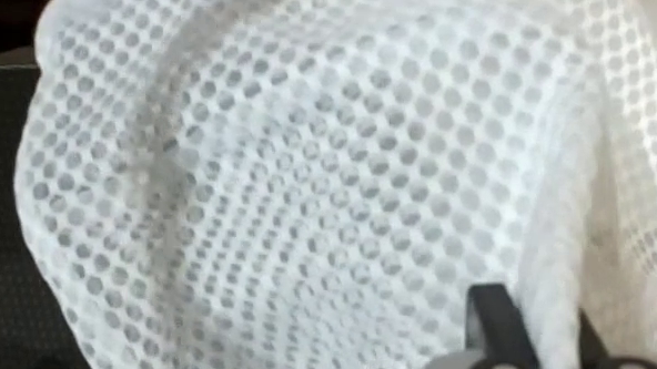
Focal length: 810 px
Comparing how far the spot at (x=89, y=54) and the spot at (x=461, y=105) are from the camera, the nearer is the spot at (x=461, y=105).
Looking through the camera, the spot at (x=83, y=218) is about 19 centimeters away.
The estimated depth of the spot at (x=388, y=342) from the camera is 18 centimeters.
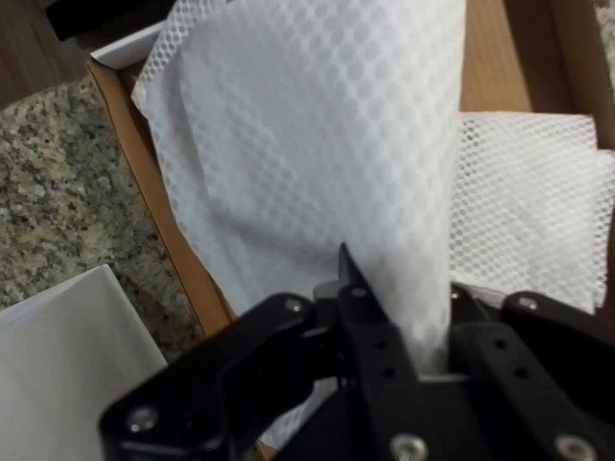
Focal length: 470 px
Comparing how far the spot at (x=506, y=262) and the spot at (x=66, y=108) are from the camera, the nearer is the spot at (x=506, y=262).
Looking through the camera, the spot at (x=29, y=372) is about 28 centimeters away.
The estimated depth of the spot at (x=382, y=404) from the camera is 8 centimeters.
